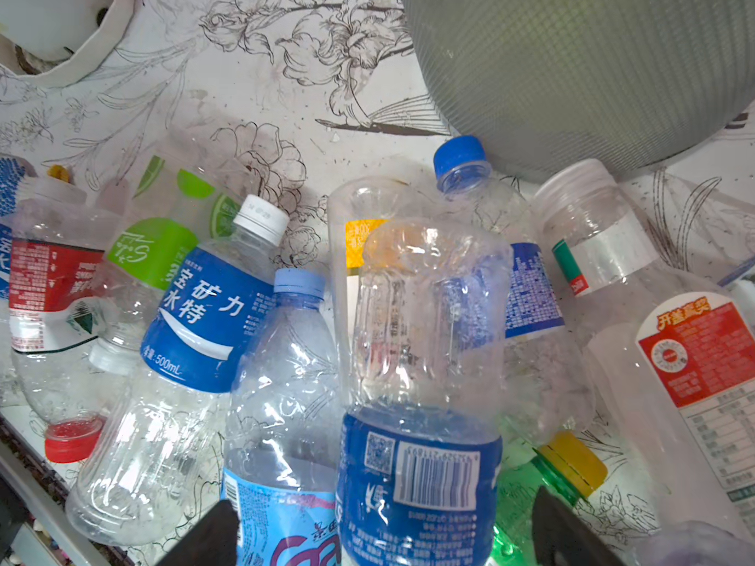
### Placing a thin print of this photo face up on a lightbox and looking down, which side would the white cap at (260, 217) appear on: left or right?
Left.

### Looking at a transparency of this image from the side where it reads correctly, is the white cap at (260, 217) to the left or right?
Left.

